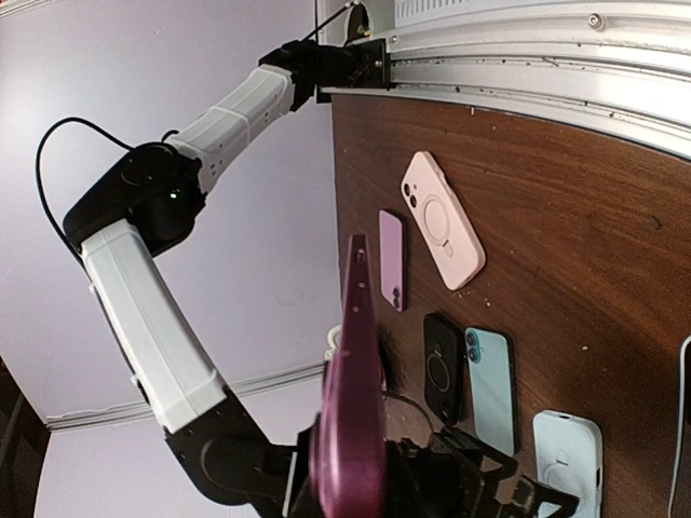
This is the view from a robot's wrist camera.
Query: depth of the surface at (443, 452)
Report lengths in mm. Write numbers in words.
Result: two hundred forty millimetres
Query: What is the depth value of the surface at (313, 244) (mm)? Write numbers in words.
Result: eight hundred fifty-five millimetres
Query: 620 millimetres: is the surface at (290, 377) farther than that from the camera? Reply YES or NO.
Result: YES
Query: Depth-wise, the surface at (205, 492) or the surface at (519, 180): which comes first?
Result: the surface at (205, 492)
Query: Roughly how far is the surface at (311, 154) from the surface at (290, 377) in the actual scene (mm)? Write numbers in words.
Result: six hundred twelve millimetres
